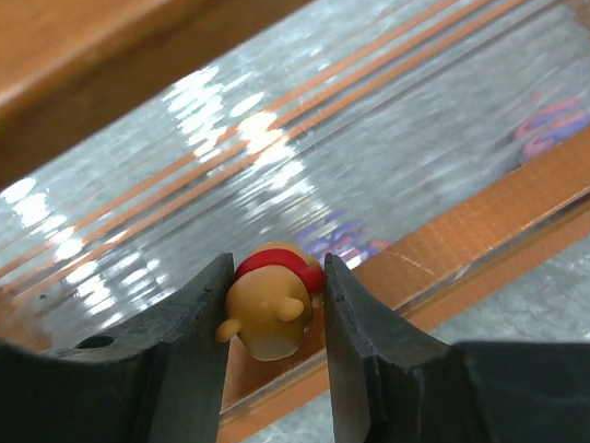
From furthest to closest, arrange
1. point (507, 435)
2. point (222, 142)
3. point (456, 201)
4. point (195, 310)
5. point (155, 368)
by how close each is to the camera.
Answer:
point (222, 142) → point (456, 201) → point (195, 310) → point (155, 368) → point (507, 435)

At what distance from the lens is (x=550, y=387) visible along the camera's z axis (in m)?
0.032

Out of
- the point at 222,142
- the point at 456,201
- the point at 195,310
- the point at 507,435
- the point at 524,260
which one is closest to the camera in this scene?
the point at 507,435

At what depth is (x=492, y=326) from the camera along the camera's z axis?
0.982ft

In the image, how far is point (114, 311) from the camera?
12.77 inches

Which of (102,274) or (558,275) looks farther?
(102,274)

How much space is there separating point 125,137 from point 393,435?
0.339 metres

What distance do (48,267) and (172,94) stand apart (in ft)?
0.553

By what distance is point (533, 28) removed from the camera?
12.60 inches

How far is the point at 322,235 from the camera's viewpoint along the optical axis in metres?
0.318

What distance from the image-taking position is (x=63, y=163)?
0.347 metres

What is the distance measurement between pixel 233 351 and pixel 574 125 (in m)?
0.297

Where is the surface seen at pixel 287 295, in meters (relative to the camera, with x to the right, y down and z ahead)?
(-0.002, 0.021, 0.125)

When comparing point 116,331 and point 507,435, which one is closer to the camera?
point 507,435

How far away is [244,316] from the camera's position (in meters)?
0.122

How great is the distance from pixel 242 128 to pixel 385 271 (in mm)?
214

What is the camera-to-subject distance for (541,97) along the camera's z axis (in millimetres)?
314

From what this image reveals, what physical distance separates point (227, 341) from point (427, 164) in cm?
23.4

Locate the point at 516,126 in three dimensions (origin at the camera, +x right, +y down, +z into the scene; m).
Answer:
(0.163, -0.070, 0.314)

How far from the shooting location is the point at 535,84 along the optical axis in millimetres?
316

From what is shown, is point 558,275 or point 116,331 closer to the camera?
point 116,331

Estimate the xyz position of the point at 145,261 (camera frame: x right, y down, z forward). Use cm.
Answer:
(-11.4, 3.1, 32.8)

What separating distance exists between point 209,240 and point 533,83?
0.886 feet
